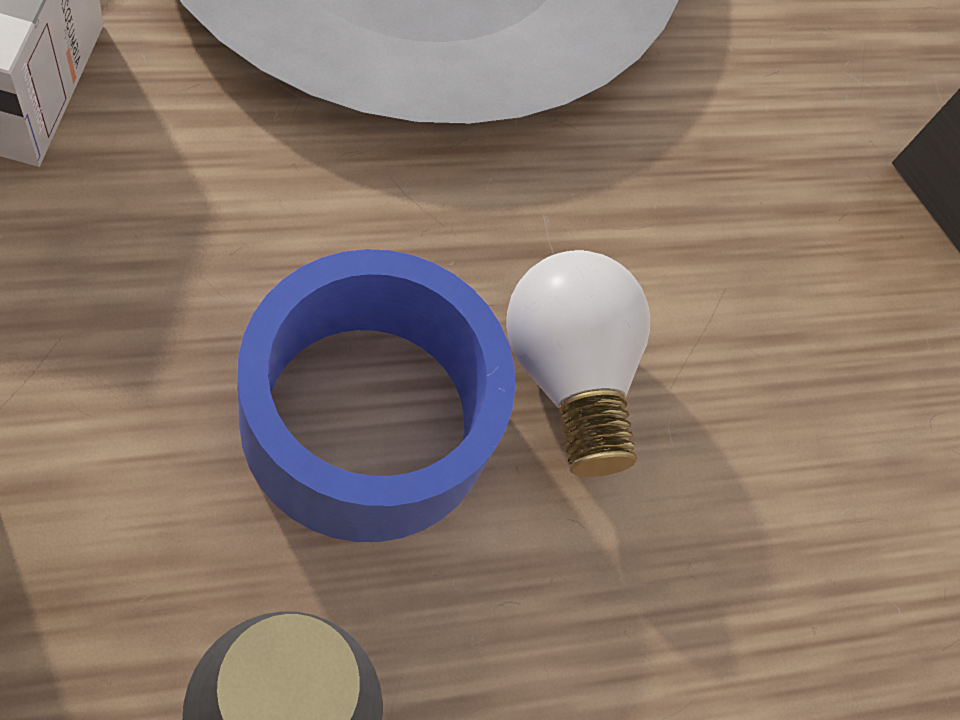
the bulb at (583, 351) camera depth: 41.1cm
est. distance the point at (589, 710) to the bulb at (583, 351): 12.9cm
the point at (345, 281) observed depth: 40.7cm
